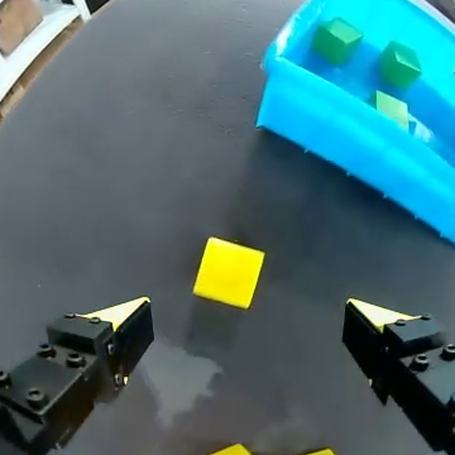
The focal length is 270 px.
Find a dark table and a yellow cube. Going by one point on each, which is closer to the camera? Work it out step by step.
Dark table: at (84, 151), depth ≈ 16.7 cm
Yellow cube: at (229, 272), depth ≈ 13.5 cm
Comparison: 13.5 < 16.7
Closer to the camera: yellow cube
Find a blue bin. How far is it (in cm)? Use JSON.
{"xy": [362, 144], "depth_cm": 14.0}
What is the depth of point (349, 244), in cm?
17.5
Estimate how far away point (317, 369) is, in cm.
15.4
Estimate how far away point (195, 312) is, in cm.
15.5
